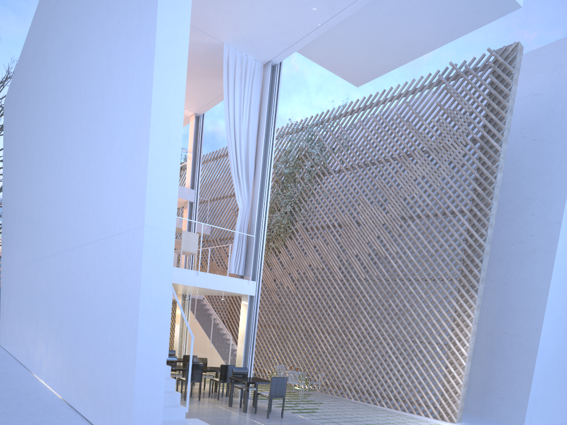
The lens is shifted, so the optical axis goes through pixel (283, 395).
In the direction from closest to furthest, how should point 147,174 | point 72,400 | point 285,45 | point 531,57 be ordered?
point 147,174 → point 72,400 → point 285,45 → point 531,57

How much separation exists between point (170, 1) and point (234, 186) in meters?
2.57

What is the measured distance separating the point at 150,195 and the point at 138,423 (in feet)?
4.41

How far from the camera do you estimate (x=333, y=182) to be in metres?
6.65

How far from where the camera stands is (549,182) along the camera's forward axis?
5491mm

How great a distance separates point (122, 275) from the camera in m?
2.95

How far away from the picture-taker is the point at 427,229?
18.5ft

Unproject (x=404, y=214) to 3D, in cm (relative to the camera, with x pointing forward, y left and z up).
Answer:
(581, -154, 231)

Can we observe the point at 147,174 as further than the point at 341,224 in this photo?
No

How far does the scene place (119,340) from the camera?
9.82ft

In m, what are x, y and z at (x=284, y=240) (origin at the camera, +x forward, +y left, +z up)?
(7.41, -0.02, 2.52)

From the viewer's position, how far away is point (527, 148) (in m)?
5.70

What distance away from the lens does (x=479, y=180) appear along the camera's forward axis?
17.0ft

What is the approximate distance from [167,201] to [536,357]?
485 centimetres

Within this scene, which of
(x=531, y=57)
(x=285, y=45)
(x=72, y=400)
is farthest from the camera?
(x=531, y=57)

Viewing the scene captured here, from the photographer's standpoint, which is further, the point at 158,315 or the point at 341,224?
the point at 341,224

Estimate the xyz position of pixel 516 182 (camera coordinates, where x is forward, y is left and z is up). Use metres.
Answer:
(5.80, -2.97, 2.71)

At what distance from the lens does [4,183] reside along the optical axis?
8094 mm

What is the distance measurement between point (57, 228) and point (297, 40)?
9.96 feet

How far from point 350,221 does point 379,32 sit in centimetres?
219

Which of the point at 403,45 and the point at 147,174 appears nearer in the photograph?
the point at 147,174

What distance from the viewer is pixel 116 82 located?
9.98 feet

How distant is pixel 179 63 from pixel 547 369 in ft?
17.6
